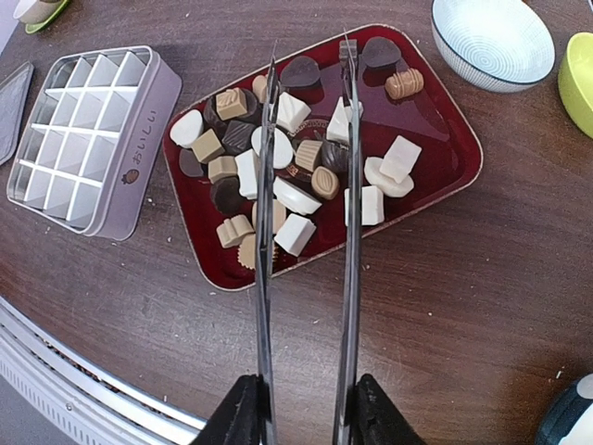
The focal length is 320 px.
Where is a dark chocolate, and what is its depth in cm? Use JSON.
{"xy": [237, 136], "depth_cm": 24.7}
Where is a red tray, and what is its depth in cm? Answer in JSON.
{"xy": [429, 118], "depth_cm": 23.8}
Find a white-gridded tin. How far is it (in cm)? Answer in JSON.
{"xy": [104, 106], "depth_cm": 24.3}
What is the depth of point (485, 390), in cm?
20.3
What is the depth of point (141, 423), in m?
0.245
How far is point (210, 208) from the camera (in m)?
0.258
